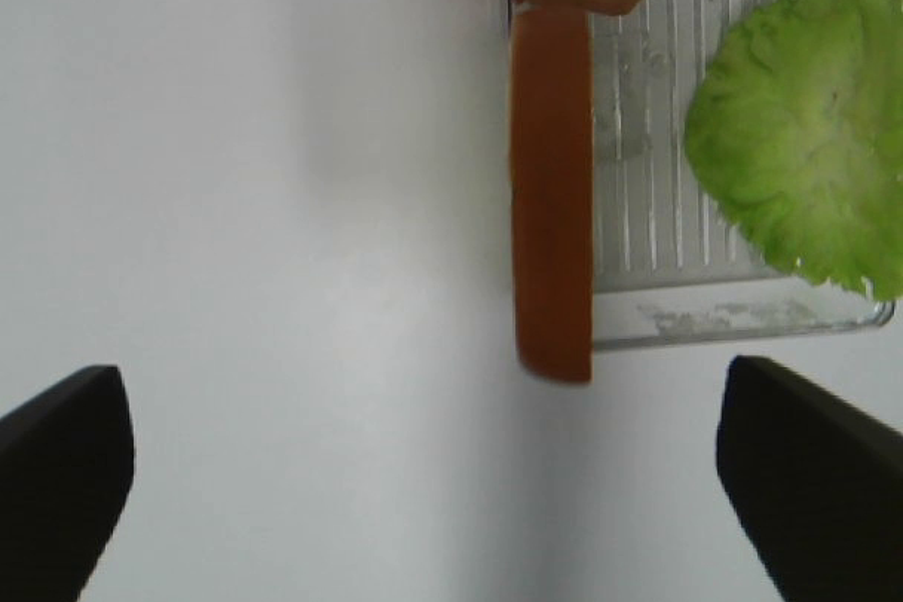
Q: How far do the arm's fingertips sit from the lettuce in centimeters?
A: 23.3
